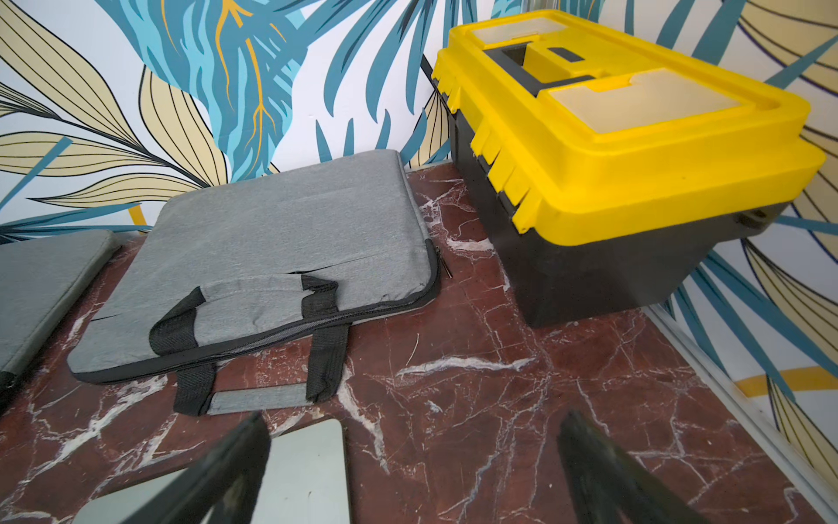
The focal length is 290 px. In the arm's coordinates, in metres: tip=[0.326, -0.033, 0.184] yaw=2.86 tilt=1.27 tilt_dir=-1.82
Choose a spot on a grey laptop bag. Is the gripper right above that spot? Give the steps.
Grey laptop bag: at (275, 259)
Where the gripper would land: (442, 514)
Error right in the picture ≈ -0.192 m
Error up in the picture ≈ 0.231 m
Picture right, in the arm's axes = (cos(yaw), sin(yaw)) = (cos(2.86), sin(2.86)) = (-0.961, 0.278)
Picture up, in the arm's axes = (-sin(yaw), cos(yaw)) = (-0.278, -0.961)
Move = error right × picture right + error up × picture up = -0.192 × (-0.961, 0.278) + 0.231 × (-0.278, -0.961) = (0.120, -0.275) m
Goal = tip + move = (0.326, -0.033) + (0.120, -0.275) = (0.446, -0.308) m
Distance to move = √(0.120² + (-0.275)²) = 0.300 m
Lined up (within 0.02 m)? 0.300 ≥ 0.02, so no
